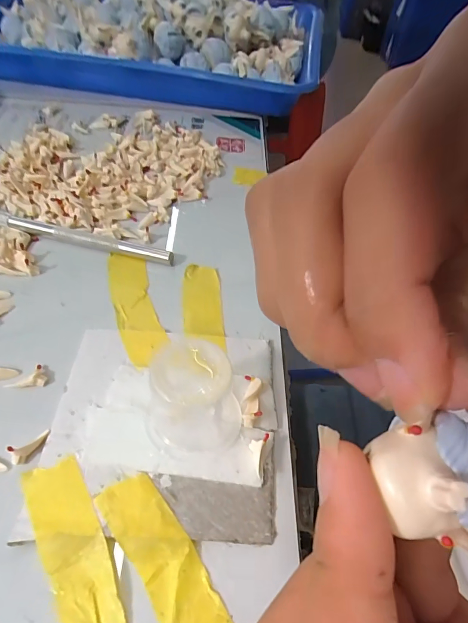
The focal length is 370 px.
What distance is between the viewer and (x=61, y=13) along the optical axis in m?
0.421

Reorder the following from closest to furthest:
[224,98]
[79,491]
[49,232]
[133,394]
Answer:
[79,491] < [133,394] < [49,232] < [224,98]

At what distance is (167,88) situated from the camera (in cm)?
33.7

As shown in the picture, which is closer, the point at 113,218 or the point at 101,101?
the point at 113,218

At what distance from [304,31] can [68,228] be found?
16.03 inches

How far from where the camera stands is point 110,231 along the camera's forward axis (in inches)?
8.89

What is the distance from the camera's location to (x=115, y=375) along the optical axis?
16.2cm

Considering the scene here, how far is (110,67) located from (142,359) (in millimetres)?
272

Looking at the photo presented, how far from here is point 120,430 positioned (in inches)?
5.55

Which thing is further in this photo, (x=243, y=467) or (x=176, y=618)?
(x=243, y=467)

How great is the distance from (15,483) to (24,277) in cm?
11.3

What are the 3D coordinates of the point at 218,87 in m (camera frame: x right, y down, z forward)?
(-0.010, -0.172, 0.325)

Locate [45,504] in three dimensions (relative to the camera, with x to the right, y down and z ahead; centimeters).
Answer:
(-6.7, 7.0, 12.4)

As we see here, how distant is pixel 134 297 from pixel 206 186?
0.112 m

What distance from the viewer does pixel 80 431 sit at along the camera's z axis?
144mm

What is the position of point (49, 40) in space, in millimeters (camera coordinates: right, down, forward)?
(-153, -221, 356)

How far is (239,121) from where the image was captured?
1.145ft

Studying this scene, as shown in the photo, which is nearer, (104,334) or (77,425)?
(77,425)

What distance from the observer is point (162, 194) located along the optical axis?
25.7cm

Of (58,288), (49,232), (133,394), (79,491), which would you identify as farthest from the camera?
(49,232)

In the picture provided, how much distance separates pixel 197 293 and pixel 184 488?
10.5 cm

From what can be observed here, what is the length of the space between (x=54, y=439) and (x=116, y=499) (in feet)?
0.124

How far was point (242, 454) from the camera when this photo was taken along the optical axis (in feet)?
0.450
